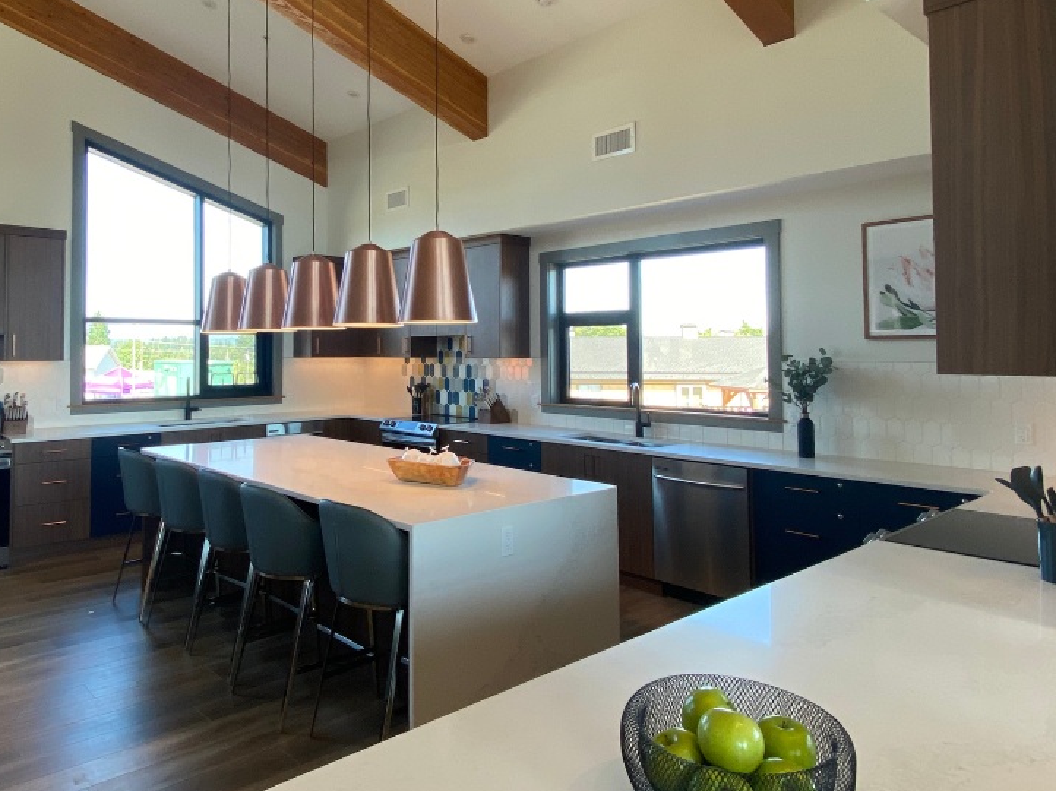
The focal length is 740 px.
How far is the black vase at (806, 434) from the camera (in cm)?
409.0
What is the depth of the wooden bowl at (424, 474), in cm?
322.7
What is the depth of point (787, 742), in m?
0.87
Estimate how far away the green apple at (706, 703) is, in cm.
95.8
